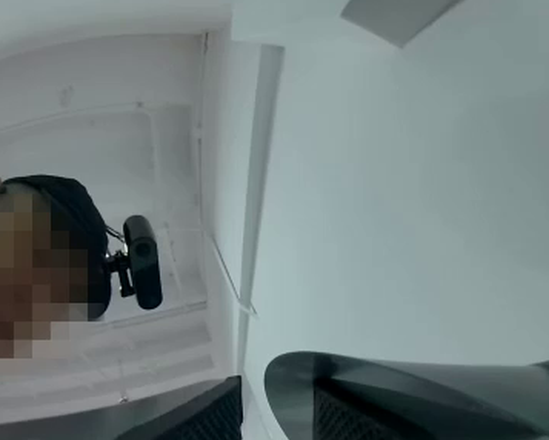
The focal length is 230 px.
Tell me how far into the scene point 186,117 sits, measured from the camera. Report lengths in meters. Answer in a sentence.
Point 186,117 lies at roughly 1.480 meters from the camera.

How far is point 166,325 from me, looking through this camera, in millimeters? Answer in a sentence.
Point 166,325 appears at a camera distance of 2659 millimeters.

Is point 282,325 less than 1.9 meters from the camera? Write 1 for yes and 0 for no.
1

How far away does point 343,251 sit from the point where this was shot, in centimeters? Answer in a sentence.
The range from the camera to point 343,251 is 51.8 centimeters.

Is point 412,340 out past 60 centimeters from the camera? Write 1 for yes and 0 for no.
0

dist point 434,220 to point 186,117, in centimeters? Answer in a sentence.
Point 434,220 and point 186,117 are 157.9 centimeters apart.

